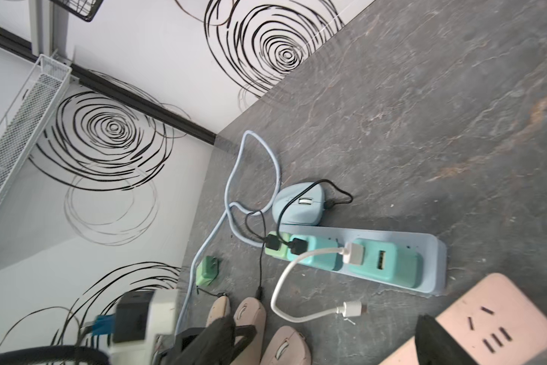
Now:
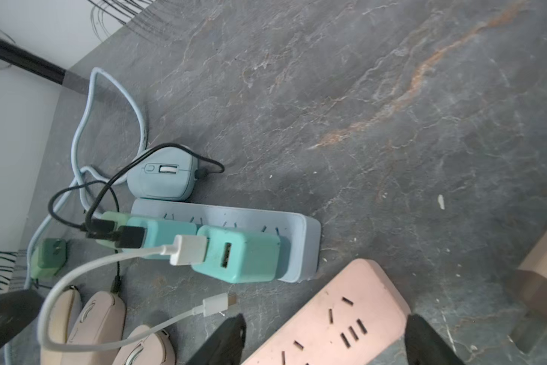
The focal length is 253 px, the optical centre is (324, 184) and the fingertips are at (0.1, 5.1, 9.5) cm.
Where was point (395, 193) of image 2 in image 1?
[524, 217]
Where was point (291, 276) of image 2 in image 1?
[426, 287]
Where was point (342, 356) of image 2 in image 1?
[487, 360]
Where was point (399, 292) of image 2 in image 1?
[540, 309]
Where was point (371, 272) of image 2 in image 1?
[510, 285]
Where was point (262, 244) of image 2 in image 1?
[406, 254]
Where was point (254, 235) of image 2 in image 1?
[402, 246]
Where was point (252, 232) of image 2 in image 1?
[398, 244]
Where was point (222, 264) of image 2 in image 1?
[378, 267]
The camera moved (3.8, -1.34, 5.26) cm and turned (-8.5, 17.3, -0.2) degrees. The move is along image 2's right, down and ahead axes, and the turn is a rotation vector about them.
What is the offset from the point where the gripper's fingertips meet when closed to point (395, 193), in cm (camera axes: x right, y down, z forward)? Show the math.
Match in image 1: (524, 217)
Lens distortion: small
Corrected for the turn = (524, 217) rotated by (8.5, -17.3, 0.2) degrees = (420, 177)
Disparity in x = 420 - 395 = 25 px
Pixels from centre = 420 - 324 = 96 px
Depth = (focal length × move right - pixels from centre × move ahead) / disparity = (253 × 3.8 - 96 × 5.26) / 25 = (961.4 - 504.96) / 25 = 456.44 / 25 = 18.3 cm
Right of the camera = (x - centre x) × depth / focal length = (395 - 324) × 18.3 / 253 = 5.1 cm
Down from the camera = (y - centre y) × depth / focal length = (193 - 184) × 18.3 / 253 = 0.7 cm
From the fingertips = (right, down, depth) - fingertips = (5.1, 0.7, 18.3) - (0.1, 5.1, 9.5) = (5.0, -4.4, 8.8) cm
Between the fingers? no
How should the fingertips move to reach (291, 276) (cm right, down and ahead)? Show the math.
Match in image 1: (426, 287)
Lens distortion: small
Corrected for the turn = (426, 287) rotated by (8.5, -17.3, 0.2) degrees = (342, 240)
Disparity in x = 342 - 291 = 51 px
Pixels from centre = 342 - 324 = 18 px
Depth = (focal length × move right - pixels from centre × move ahead) / disparity = (253 × 3.8 - 18 × 5.26) / 51 = (961.4 - 94.68) / 51 = 866.72 / 51 = 17.0 cm
Right of the camera ≈ -2.2 cm
Down from the camera ≈ 5.8 cm
From the fingertips = (right, down, depth) - fingertips = (-2.2, 5.8, 17.0) - (0.1, 5.1, 9.5) = (-2.3, 0.7, 7.5) cm
Between the fingers? no
